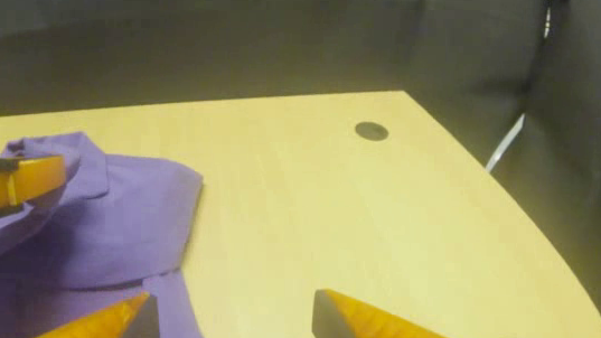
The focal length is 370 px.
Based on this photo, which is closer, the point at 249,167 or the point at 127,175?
the point at 127,175

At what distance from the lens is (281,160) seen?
19.24 inches

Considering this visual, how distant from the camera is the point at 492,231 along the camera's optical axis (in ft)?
1.314

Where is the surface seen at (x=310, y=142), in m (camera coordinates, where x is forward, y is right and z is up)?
(0.529, 0.015, 0.043)

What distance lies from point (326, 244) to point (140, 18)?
460 mm

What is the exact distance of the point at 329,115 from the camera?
60.2 cm

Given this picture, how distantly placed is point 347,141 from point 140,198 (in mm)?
316

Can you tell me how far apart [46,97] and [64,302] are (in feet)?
1.531

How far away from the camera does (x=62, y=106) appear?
54.2cm

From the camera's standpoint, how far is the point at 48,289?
258mm

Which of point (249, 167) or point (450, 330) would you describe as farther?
point (249, 167)

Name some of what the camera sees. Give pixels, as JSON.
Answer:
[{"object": "sleeve", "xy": [13, 233]}]

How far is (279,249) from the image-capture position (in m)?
0.362

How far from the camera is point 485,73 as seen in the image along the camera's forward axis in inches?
24.40

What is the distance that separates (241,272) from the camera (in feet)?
1.088

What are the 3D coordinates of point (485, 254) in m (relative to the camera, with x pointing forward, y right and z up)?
(0.369, 0.217, -0.115)

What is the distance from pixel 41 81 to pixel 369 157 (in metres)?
0.574

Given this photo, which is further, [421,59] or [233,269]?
[421,59]
